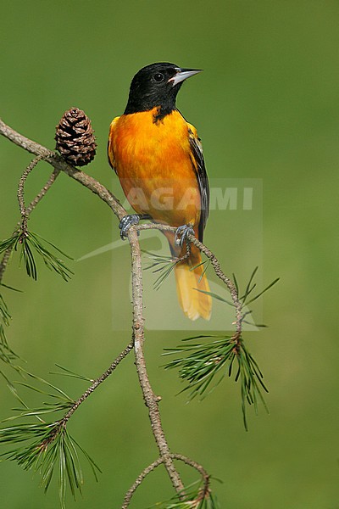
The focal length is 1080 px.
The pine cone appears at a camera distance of 66.8 cm.
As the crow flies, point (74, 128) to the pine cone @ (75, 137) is 0.7 cm.
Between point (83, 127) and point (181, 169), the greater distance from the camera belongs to point (181, 169).
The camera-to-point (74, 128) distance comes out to 67.2 cm.
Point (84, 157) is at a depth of 67.0 cm.
